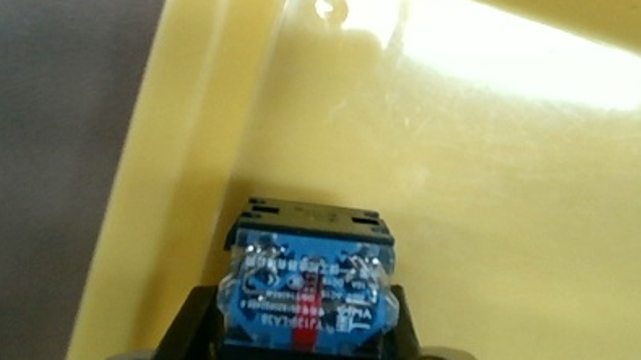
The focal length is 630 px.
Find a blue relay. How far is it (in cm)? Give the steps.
Pixel: (307, 284)
Edges: (230, 269), (390, 287)
Span in pixels = √((390 − 230)² + (287 − 269)²) = 161 px
Real span ≈ 3.3 cm
Depth = focal length × real span ÷ span in pixels = 630 × 3.3 ÷ 161 = 12.9 cm
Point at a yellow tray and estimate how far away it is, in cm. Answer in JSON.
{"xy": [588, 109], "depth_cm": 17.8}
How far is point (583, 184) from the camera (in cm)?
18.0
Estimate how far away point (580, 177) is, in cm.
17.9
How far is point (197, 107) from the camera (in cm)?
15.7
